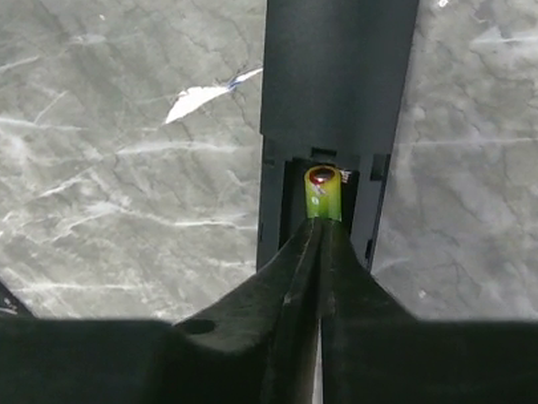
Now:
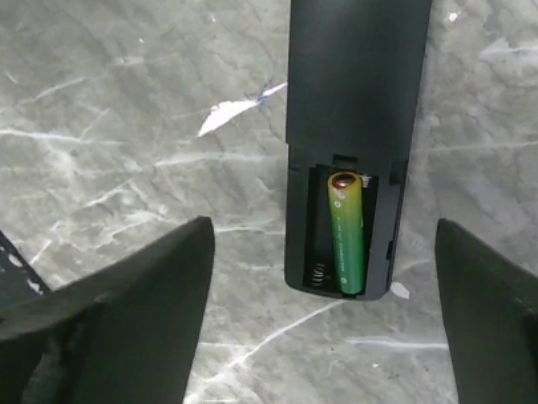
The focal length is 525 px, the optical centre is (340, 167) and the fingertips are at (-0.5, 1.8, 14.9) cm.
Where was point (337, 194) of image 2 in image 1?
[314, 190]
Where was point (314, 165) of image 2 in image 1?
[290, 158]
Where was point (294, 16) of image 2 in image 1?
out of view
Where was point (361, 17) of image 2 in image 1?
[345, 0]
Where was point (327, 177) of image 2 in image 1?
[304, 171]
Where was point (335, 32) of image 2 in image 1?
[316, 16]
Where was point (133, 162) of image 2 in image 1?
[93, 150]
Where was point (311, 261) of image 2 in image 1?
[285, 257]
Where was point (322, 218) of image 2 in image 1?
[297, 214]
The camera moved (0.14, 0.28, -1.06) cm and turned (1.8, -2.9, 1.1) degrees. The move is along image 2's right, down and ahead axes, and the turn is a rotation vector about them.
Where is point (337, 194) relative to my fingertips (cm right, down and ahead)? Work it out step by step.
Same point in image 1: (314, 190)
Lens distortion: small, but the parallax is too slight for a reliable depth
Estimated depth ≈ 16.0 cm
Right of the camera = (x - centre x) * depth / focal length = (337 - 340) * 16.0 / 525 = -0.1 cm
Down from the camera = (y - centre y) * depth / focal length = (194 - 167) * 16.0 / 525 = 0.8 cm
From the fingertips = (right, down, depth) - fingertips = (-0.1, 0.8, 16.0) - (-0.5, 1.8, 14.9) = (0.4, -1.0, 1.1) cm
Between the fingers? maybe
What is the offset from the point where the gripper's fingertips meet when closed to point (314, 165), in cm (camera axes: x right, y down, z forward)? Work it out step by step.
Same point in image 1: (290, 158)
Lens distortion: small
Corrected for the turn = (290, 158) rotated by (-1.8, 2.9, -1.1) degrees = (317, 175)
Parallax in y = 175 - 165 = 10 px
Pixels from centre = 175 - 167 = 8 px
Depth = (focal length * move down - pixels from centre * move ahead) / parallax = (525 * 0.28 - 8 * (-1.06)) / 10 = (147 - (-8.48)) / 10 = 155.48 / 10 = 15.5 cm
Right of the camera = (x - centre x) * depth / focal length = (314 - 340) * 15.5 / 525 = -0.8 cm
Down from the camera = (y - centre y) * depth / focal length = (165 - 167) * 15.5 / 525 = -0.1 cm
From the fingertips = (right, down, depth) - fingertips = (-0.8, -0.1, 15.5) - (-0.5, 1.8, 14.9) = (-0.3, -1.9, 0.6) cm
Between the fingers? no
